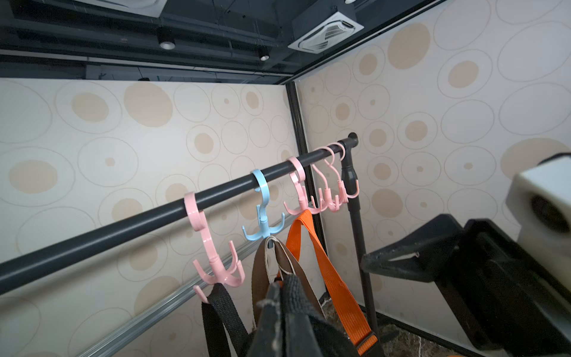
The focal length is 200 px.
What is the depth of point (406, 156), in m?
0.642
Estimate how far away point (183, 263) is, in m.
0.547
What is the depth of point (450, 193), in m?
0.591
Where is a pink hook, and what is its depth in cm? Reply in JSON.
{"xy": [223, 277], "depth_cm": 22.7}
